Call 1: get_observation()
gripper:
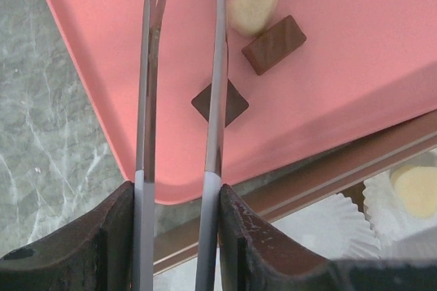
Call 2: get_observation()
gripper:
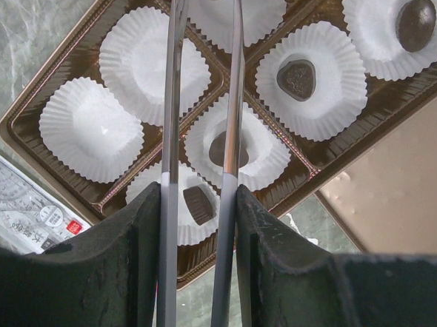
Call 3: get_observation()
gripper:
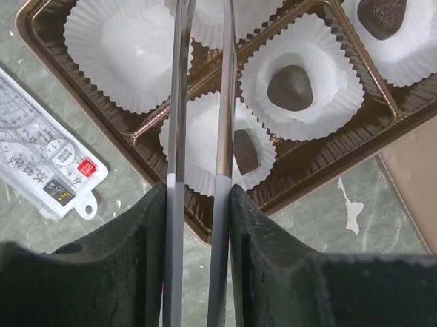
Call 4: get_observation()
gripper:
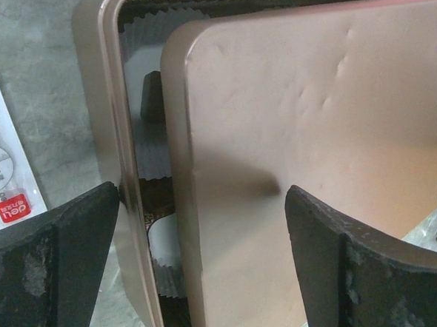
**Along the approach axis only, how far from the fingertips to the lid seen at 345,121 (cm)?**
3.9

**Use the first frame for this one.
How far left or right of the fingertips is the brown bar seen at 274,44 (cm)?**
right by 5.5

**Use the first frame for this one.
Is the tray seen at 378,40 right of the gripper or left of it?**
right

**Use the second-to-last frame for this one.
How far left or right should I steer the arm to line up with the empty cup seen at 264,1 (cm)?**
right by 3.8

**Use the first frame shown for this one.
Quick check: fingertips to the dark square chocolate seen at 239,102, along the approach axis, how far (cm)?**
8.0

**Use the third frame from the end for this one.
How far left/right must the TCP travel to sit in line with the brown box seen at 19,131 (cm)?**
left by 15.1

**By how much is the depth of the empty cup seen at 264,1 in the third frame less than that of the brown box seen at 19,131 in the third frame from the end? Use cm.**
4.2

